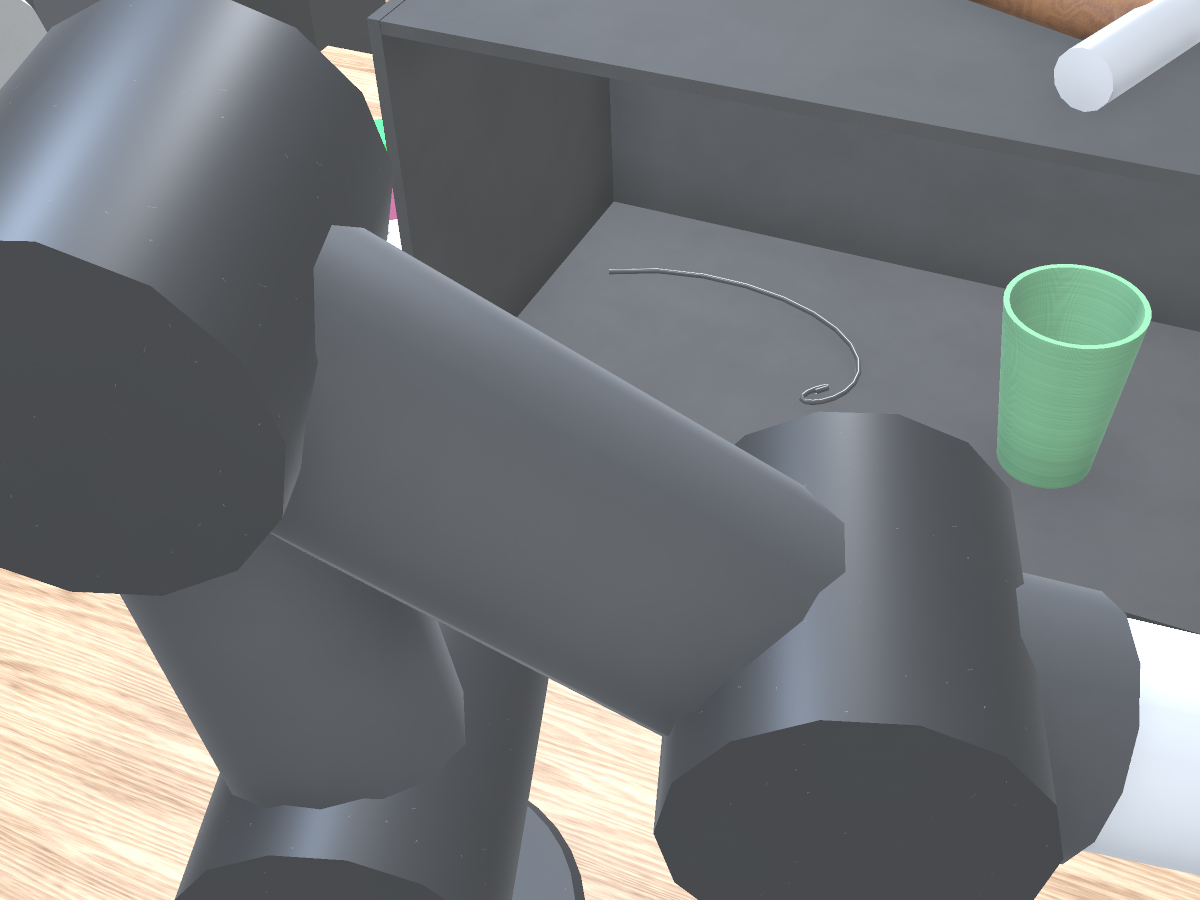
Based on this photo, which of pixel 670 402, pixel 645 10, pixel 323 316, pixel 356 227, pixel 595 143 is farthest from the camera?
pixel 595 143

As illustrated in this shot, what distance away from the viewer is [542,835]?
0.600 m

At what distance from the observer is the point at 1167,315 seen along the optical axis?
87.7 centimetres

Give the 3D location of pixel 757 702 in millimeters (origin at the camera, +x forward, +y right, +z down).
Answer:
(379, 40, 65)

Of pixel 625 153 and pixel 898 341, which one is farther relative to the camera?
pixel 625 153

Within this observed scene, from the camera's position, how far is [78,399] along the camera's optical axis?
33.0cm

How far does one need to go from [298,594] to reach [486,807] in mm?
122

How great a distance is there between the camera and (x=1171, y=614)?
0.712 m

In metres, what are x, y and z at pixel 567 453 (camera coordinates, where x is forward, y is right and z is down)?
(0.375, -0.008, 0.001)

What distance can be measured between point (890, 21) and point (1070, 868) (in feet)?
1.236

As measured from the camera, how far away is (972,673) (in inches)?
15.06

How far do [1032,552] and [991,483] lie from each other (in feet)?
1.025

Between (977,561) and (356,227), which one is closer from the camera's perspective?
(356,227)

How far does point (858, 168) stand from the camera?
906mm

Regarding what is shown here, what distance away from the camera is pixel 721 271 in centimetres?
93.9

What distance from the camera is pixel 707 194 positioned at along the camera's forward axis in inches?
38.08

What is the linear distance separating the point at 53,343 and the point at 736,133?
66.5 centimetres
